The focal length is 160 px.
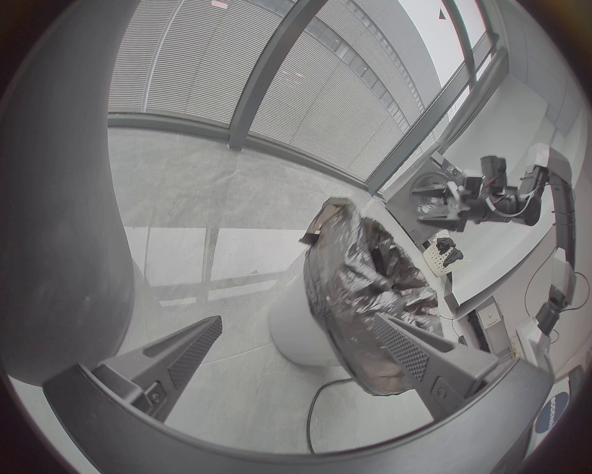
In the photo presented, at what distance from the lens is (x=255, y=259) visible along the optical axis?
39.9 cm

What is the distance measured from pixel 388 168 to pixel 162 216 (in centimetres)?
187.8

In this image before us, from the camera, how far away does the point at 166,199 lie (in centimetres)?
35.5

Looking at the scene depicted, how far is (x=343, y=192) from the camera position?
3.732ft

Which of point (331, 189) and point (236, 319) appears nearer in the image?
point (236, 319)

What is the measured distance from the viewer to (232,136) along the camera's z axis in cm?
68.6

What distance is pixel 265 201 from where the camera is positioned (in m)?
0.573

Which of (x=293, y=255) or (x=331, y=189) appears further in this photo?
(x=331, y=189)

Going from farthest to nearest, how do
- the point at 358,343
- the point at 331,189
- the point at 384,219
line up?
the point at 384,219 → the point at 331,189 → the point at 358,343

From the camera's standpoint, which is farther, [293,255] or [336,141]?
[336,141]

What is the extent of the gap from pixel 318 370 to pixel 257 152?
3.259 ft

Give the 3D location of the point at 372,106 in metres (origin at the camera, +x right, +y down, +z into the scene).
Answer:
(0.573, -0.977, 0.914)

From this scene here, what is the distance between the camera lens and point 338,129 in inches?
39.87

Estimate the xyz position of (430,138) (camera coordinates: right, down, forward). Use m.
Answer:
(1.470, -1.081, 1.235)

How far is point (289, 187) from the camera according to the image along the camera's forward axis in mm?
733

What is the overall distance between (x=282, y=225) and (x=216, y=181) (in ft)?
0.923

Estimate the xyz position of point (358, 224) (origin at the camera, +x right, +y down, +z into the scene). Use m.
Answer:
(0.076, -0.015, 0.183)

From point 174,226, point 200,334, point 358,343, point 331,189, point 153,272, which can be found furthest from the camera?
point 331,189

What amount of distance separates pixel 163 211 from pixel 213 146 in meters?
0.491

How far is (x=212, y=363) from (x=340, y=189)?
1190 millimetres

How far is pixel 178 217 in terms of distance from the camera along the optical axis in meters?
0.348

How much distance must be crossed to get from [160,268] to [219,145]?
679 millimetres

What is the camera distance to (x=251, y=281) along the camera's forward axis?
1.163 ft
